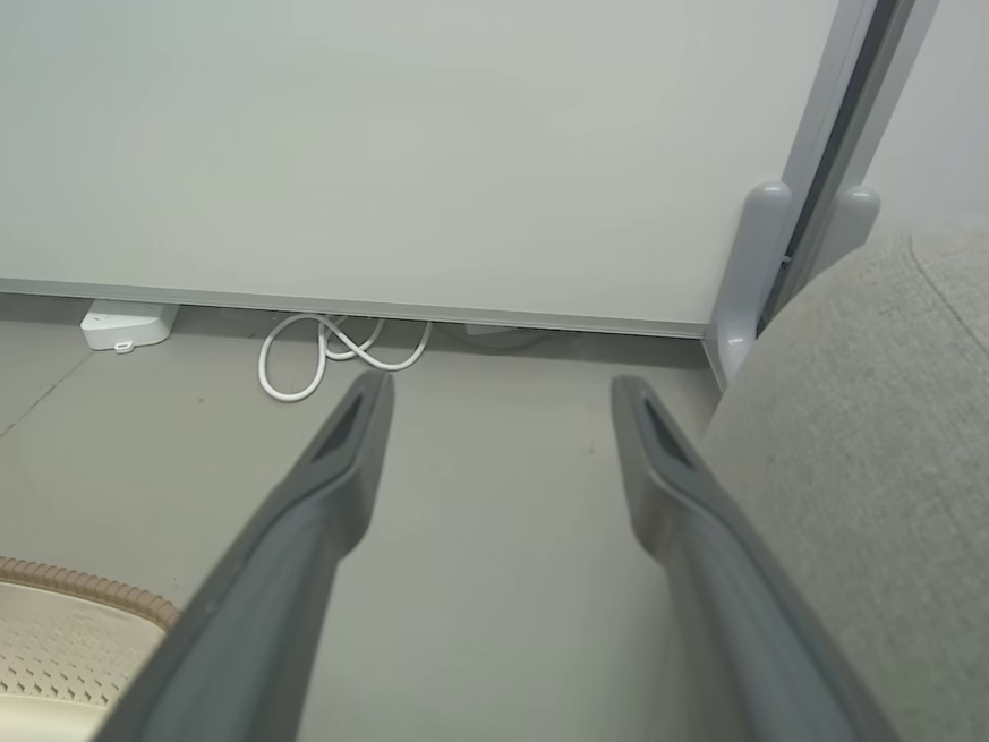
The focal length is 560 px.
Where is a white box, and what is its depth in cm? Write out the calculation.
Position in the image: (127, 321)
Edge pixels: (81, 325), (171, 330)
Size in the image = √((171 − 81)² + (330 − 325)²) = 90 px
True size ≈ 10.2 cm
Depth = focal length × true size / size in the image = 560 × 10.2 / 90 = 63.5 cm
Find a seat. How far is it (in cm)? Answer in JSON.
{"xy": [920, 468], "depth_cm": 16.0}
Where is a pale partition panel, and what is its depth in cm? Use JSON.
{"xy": [352, 128], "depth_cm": 49.9}
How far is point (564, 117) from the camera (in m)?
0.479
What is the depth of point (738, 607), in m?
0.064
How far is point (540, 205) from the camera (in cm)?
53.3
